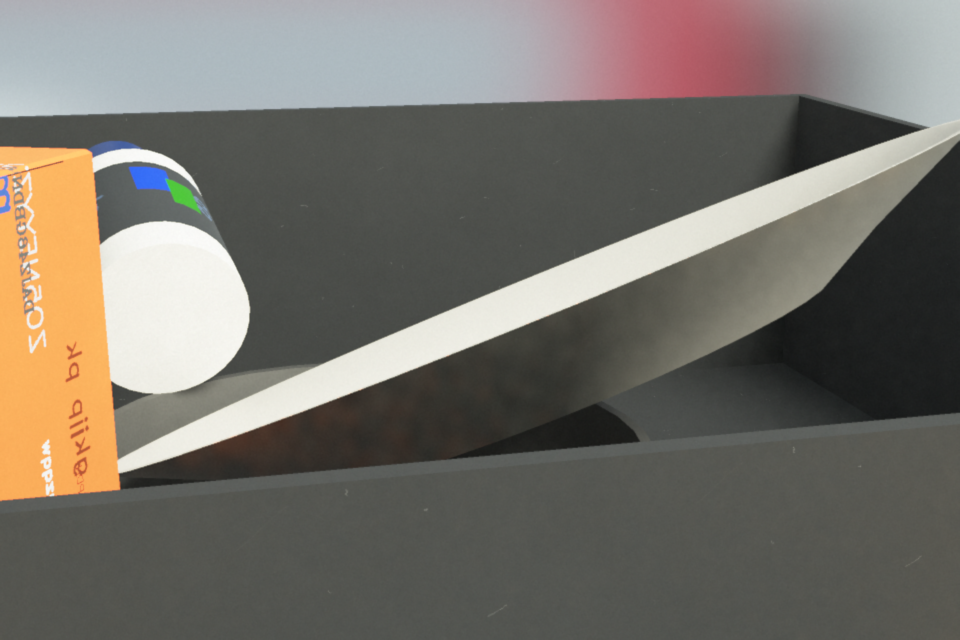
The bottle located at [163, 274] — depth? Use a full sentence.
The bottle located at [163, 274] is at a depth of 0.468 m.
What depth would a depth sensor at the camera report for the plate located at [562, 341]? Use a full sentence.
From where the picture was taken, the plate located at [562, 341] is about 0.317 m away.
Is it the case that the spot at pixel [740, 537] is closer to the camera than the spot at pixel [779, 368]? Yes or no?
Yes.
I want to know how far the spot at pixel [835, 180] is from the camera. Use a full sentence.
The spot at pixel [835, 180] lies at roughly 0.466 m from the camera.
